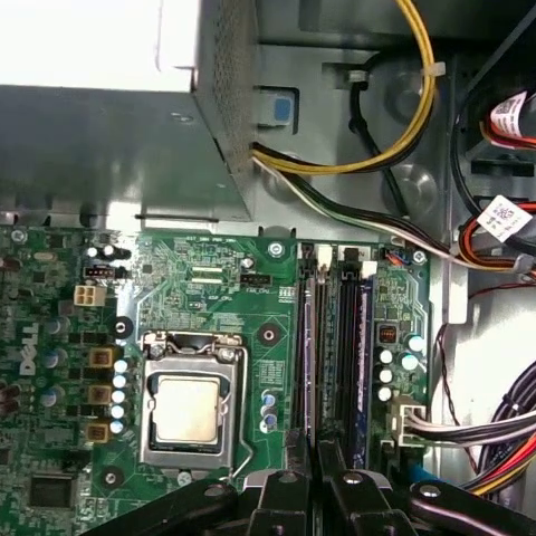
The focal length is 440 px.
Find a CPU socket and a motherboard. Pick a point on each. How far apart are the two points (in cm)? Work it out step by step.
CPU socket: pixel (192, 391), depth ≈ 21.6 cm
Motherboard: pixel (137, 365), depth ≈ 22.1 cm
Offset across the image ≈ 3.1 cm
Depth offset = 22.1 − 21.6 = 0.5 cm
Total distance = √(offset across the image² + depth offset²) = √(3.1² + 0.5²) = 3.1 cm
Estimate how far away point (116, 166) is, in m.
0.141
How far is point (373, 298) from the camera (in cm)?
20.3
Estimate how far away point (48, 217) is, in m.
0.236
